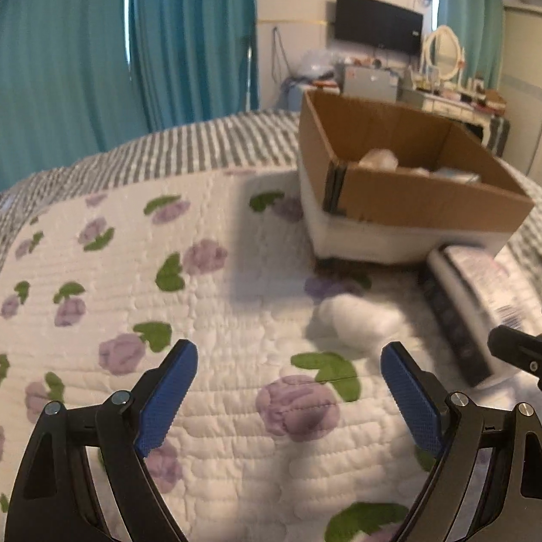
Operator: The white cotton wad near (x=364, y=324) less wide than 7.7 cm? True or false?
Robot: True.
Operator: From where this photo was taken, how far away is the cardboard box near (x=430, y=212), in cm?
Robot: 16.7
